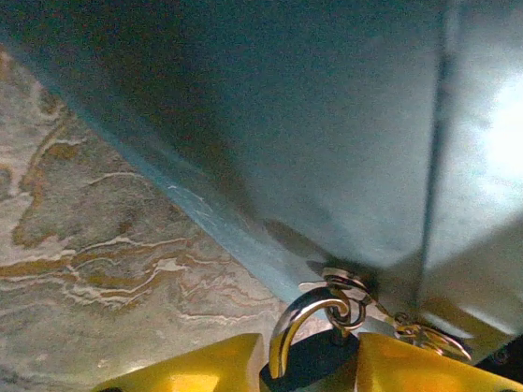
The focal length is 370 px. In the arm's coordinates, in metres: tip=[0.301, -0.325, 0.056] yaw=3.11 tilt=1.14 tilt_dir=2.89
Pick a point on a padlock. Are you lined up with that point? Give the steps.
Padlock: at (309, 375)
Spot straight below the gripper: (186, 298)
Error right in the picture ≈ -0.013 m, ignoring height (the point only appears right of the landing spot because of the viewpoint)
Error up in the picture ≈ 0.016 m, ignoring height (the point only appears below the landing spot because of the viewpoint)
Picture right, in the arm's axes = (cos(yaw), sin(yaw)) = (cos(3.11), sin(3.11)) = (-1.000, 0.032)
Picture up, in the arm's axes = (-sin(yaw), cos(yaw)) = (-0.032, -1.000)
Move = error right × picture right + error up × picture up = -0.013 × (-1.000, 0.032) + 0.016 × (-0.032, -1.000) = (0.012, -0.016) m
Target = tip + move = (0.301, -0.325) + (0.012, -0.016) = (0.313, -0.341) m
Distance to move = √(0.012² + (-0.016)²) = 0.02000 m
Lined up (within 0.02 m)? 0.02000 ≥ 0.02, so no
